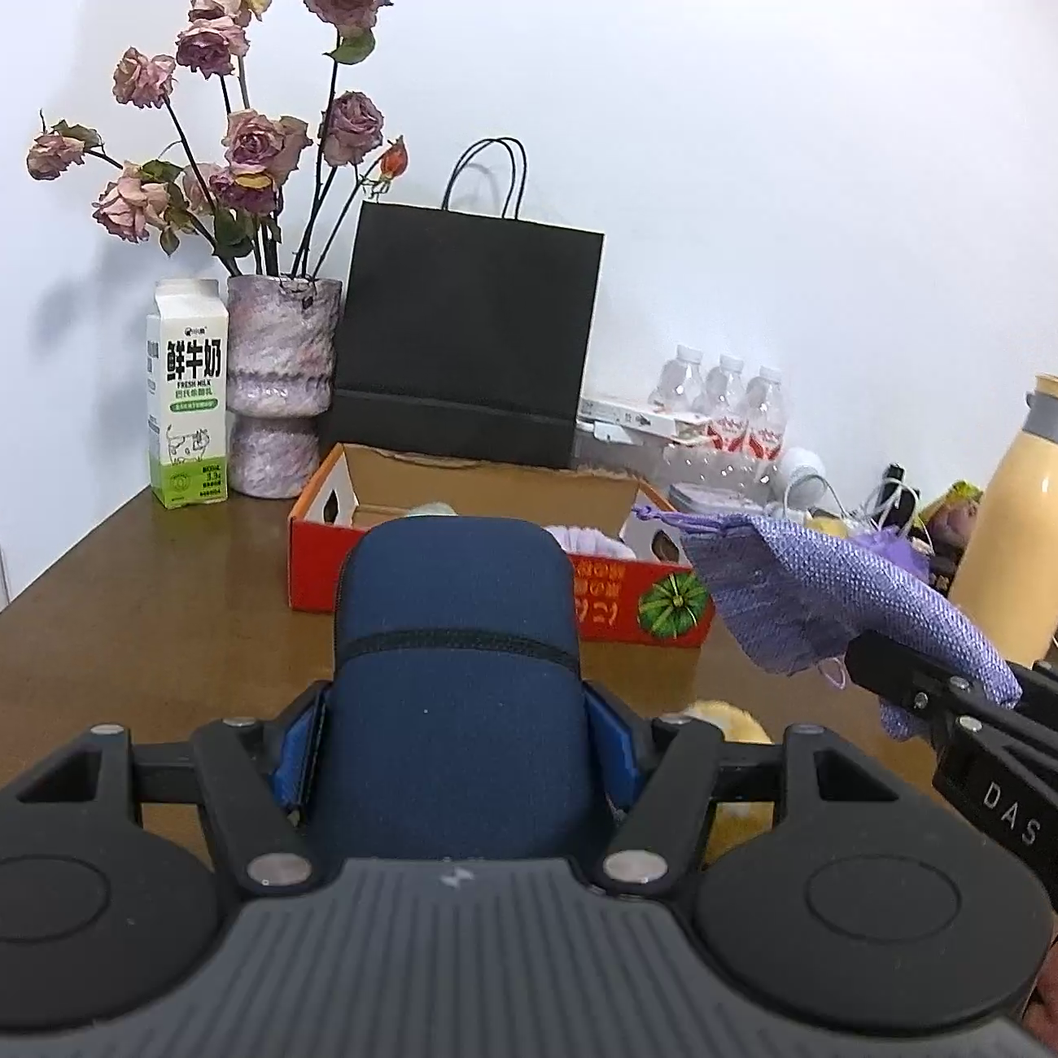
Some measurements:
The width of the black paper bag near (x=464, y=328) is 25 cm.
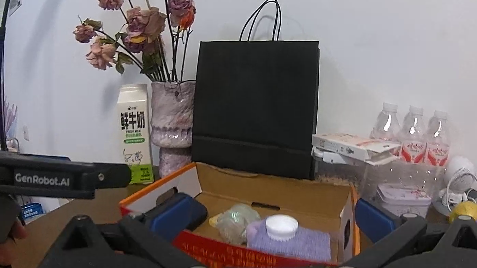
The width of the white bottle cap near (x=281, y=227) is 4 cm.
